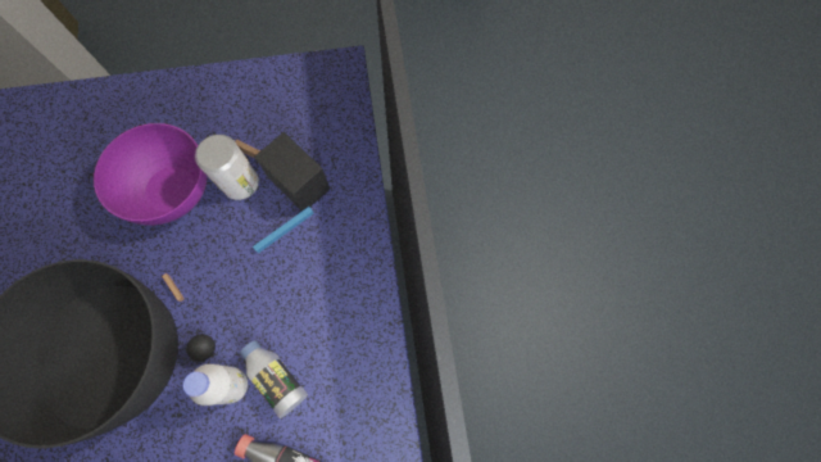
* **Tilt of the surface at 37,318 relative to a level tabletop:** 79°
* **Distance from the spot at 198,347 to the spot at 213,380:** 10 cm
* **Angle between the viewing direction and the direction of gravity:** 18°
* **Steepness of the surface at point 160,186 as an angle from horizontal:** 0°
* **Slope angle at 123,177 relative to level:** 55°
